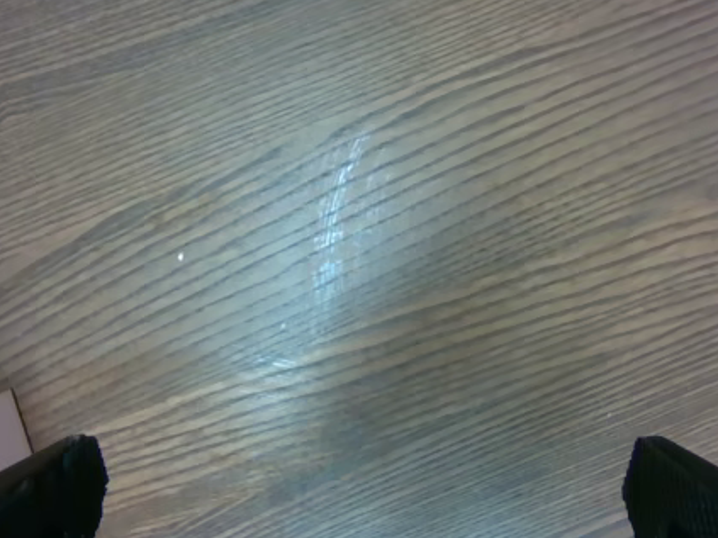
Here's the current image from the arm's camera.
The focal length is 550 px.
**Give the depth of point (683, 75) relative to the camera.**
329 mm

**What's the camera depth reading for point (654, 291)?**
330 mm

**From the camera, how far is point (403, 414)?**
333 mm

